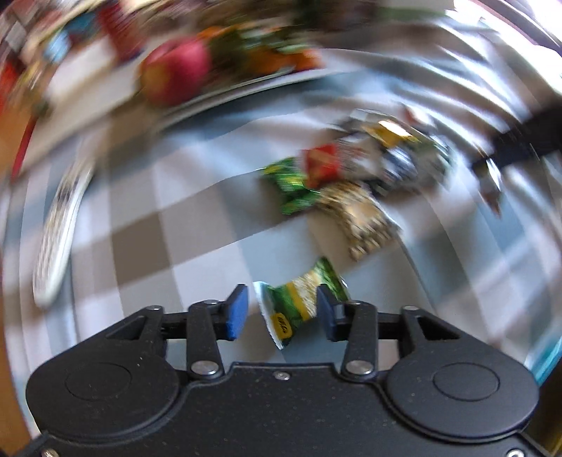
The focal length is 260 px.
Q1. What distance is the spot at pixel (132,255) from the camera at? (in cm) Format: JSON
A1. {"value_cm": 22.4}

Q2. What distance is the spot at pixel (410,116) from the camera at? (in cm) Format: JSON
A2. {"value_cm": 24.0}

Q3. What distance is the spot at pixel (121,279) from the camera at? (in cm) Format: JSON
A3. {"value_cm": 21.5}

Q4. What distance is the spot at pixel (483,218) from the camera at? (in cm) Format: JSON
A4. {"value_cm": 22.4}

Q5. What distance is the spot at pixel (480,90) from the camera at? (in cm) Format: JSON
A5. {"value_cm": 29.4}

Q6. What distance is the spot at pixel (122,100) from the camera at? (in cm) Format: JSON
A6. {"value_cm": 32.3}

